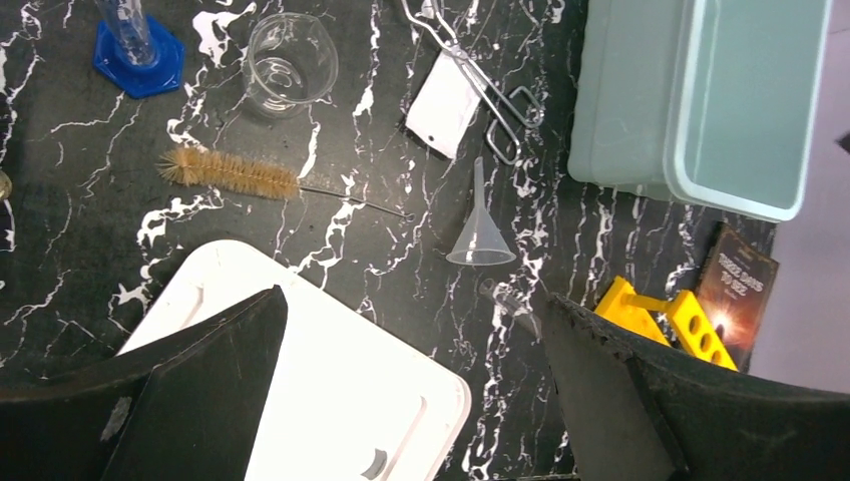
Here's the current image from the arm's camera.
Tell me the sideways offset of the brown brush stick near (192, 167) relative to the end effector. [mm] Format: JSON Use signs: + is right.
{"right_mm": -156}
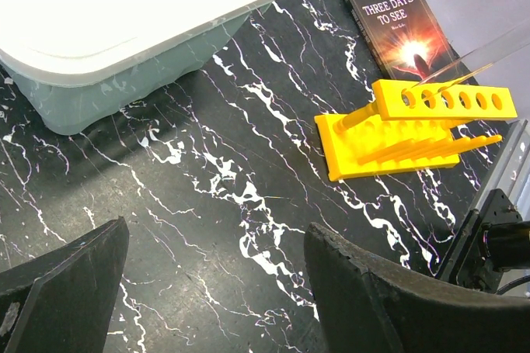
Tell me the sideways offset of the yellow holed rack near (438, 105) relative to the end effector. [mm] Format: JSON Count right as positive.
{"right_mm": 231}
